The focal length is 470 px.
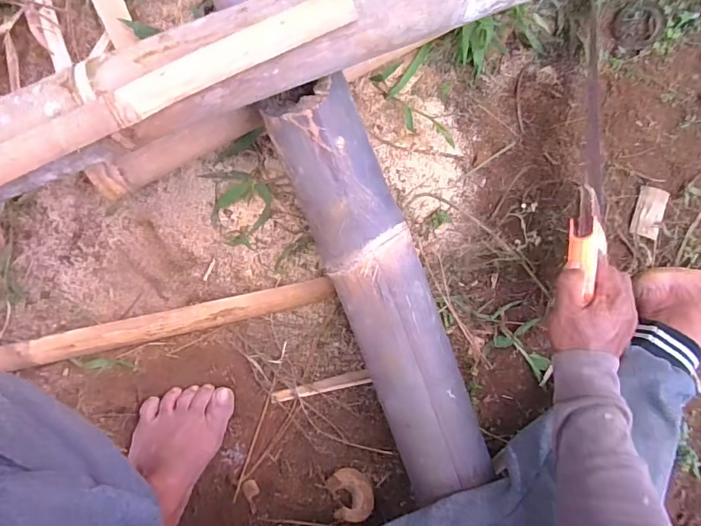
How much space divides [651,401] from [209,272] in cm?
54.2

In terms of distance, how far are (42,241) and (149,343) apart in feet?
0.585

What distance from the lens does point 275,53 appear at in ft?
1.308

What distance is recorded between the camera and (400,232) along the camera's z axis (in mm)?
492

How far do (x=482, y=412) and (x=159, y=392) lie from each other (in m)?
0.414

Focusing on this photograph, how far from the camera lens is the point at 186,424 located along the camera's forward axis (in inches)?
22.12

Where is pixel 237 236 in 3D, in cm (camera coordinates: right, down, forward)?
(-14.2, -3.3, 60.1)

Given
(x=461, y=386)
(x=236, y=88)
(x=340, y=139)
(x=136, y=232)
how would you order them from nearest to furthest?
(x=236, y=88)
(x=340, y=139)
(x=461, y=386)
(x=136, y=232)

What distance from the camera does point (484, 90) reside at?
634mm

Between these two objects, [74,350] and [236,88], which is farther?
[74,350]

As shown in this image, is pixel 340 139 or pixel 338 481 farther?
pixel 338 481

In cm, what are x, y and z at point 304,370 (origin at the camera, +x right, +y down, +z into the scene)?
(-5.7, 13.7, 60.2)

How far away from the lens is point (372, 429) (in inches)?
24.15

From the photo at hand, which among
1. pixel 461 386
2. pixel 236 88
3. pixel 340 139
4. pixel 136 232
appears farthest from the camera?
pixel 136 232

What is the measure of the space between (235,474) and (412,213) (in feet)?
1.310

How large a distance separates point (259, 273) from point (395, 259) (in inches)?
8.08

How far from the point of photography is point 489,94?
63.4cm

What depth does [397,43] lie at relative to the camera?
43.5 centimetres

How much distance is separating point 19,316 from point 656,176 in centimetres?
84.6

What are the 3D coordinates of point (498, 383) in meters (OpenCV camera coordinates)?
(0.200, 0.162, 0.627)

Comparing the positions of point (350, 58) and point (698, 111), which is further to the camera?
point (698, 111)

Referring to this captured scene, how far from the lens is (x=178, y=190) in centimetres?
59.9

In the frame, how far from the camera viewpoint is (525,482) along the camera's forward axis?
498 mm
